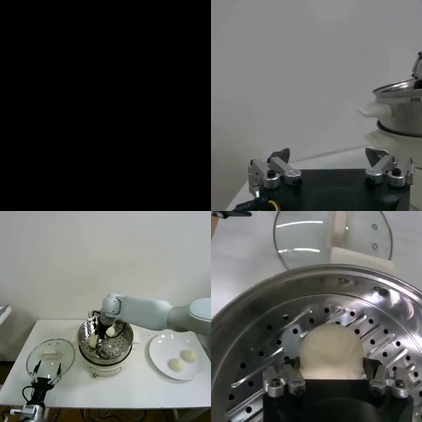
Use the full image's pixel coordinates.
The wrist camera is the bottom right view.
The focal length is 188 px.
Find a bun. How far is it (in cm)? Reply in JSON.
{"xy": [330, 353], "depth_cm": 22.2}
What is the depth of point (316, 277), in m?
0.199
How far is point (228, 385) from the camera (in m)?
0.217
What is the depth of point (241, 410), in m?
0.215
